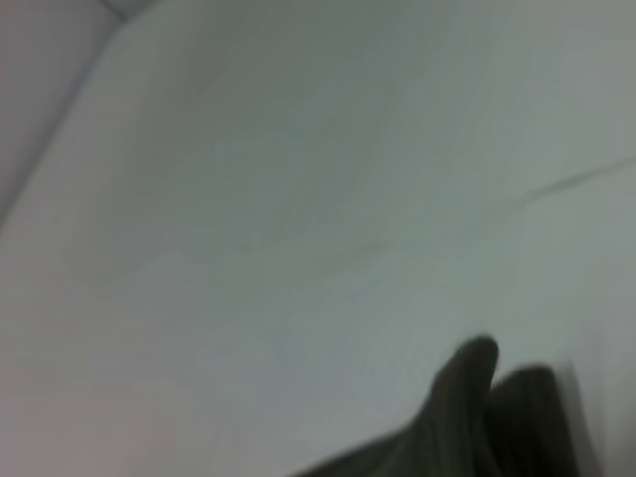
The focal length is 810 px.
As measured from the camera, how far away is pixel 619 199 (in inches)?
13.02

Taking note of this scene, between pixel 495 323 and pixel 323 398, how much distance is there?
9.4 cm

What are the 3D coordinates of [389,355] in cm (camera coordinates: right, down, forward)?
(3.2, 5.3, 37.0)

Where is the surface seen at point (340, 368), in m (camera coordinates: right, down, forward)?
(0.011, 0.062, 0.388)

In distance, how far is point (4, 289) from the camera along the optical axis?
0.808 metres

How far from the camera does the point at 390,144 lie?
18.91 inches

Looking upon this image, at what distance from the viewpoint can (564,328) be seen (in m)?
0.310

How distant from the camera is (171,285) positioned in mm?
565

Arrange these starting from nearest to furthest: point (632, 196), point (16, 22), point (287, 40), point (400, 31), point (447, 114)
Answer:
point (632, 196) < point (447, 114) < point (400, 31) < point (287, 40) < point (16, 22)

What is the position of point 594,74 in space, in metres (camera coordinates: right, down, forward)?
(0.135, -0.080, 0.390)

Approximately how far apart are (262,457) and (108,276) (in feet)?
1.013

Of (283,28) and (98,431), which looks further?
(283,28)

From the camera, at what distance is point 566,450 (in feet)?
0.885

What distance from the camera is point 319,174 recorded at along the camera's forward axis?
0.518 m

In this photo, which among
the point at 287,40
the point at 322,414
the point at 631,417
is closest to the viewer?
the point at 631,417

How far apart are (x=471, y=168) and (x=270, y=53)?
1.122 ft

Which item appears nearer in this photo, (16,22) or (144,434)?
(144,434)

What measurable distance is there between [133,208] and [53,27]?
48.8 cm

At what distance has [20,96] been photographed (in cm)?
102.9

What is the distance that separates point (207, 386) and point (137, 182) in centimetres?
32.7

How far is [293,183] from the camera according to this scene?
1.750 feet

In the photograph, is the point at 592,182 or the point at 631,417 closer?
the point at 631,417
